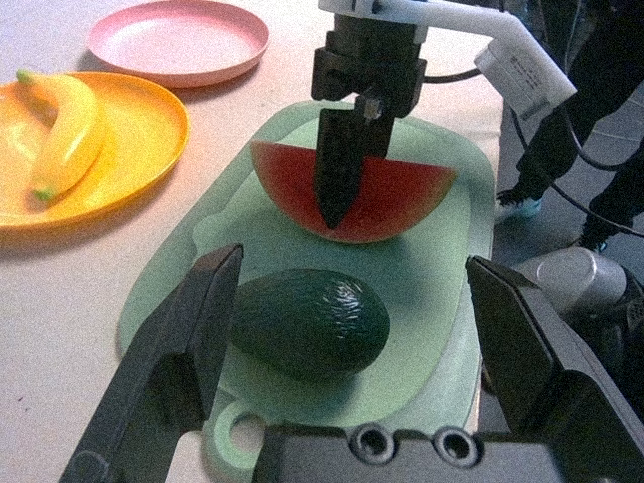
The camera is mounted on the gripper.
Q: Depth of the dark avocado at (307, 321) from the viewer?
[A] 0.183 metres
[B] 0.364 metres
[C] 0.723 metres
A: [A]
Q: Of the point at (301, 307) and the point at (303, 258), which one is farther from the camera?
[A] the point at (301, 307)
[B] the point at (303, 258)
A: [B]
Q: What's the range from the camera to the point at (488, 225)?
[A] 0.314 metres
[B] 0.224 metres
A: [A]
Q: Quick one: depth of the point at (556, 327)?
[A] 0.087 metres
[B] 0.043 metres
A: [A]
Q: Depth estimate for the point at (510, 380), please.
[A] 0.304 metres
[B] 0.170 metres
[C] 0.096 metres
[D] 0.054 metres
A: [C]
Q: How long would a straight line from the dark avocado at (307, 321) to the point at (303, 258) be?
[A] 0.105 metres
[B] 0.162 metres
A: [A]
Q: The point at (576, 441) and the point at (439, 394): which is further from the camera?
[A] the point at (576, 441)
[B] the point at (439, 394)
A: [B]
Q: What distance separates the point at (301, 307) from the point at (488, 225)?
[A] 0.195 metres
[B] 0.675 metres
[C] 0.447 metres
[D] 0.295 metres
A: [A]
